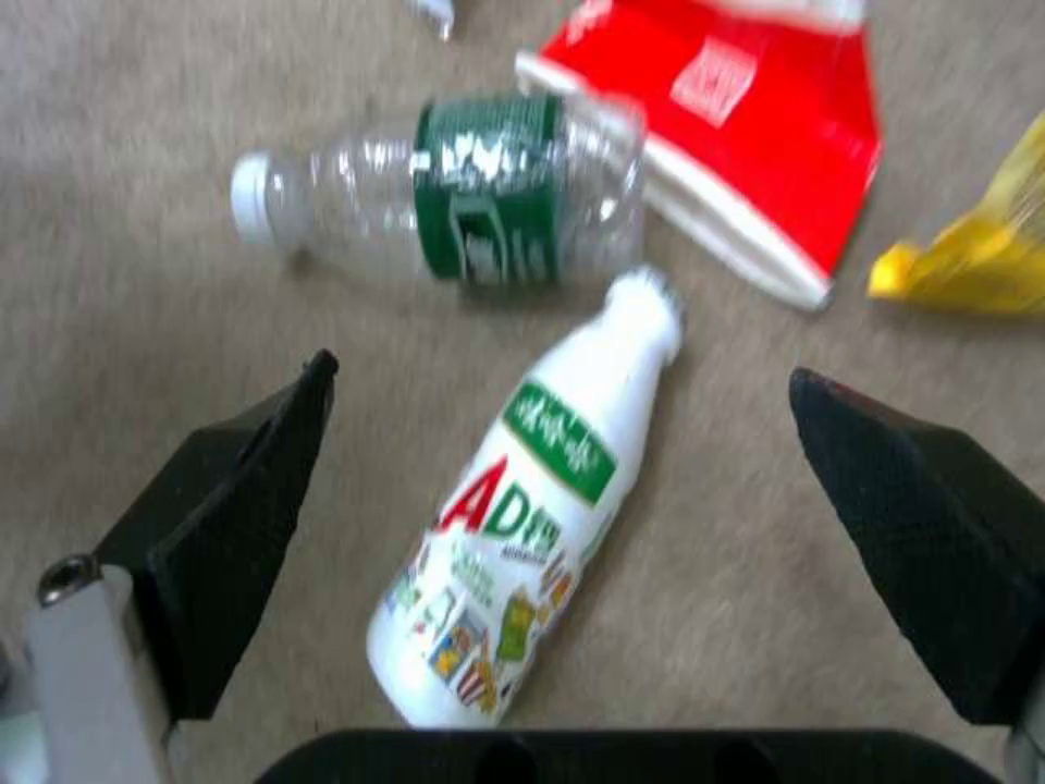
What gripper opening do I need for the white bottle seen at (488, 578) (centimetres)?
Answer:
4.9
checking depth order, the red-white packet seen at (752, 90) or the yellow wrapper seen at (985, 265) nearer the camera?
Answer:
yellow wrapper
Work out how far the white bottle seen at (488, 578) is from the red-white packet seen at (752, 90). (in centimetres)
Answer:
18.4
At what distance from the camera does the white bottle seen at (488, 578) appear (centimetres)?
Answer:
17.1
